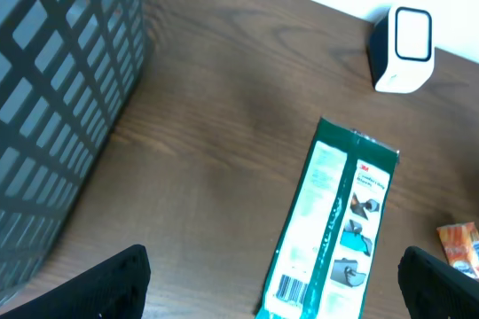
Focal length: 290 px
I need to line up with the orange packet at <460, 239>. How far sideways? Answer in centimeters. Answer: right: 27.1
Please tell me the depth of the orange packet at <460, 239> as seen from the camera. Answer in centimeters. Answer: 41.1
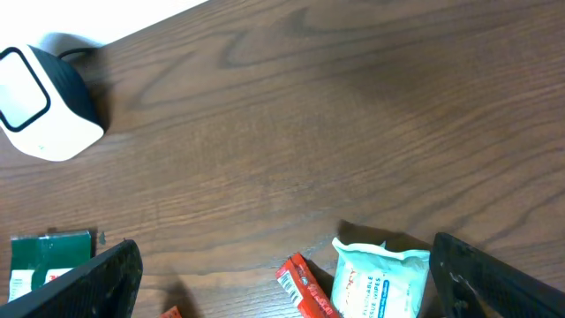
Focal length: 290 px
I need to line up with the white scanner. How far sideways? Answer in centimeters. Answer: left: 26.8
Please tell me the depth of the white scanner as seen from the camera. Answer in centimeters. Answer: 32.8
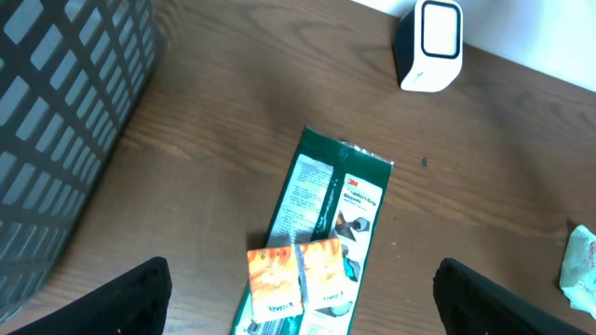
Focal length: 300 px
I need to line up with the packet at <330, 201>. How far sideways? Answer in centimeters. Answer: right: 3.9
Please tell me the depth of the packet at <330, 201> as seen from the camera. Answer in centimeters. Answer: 40.7
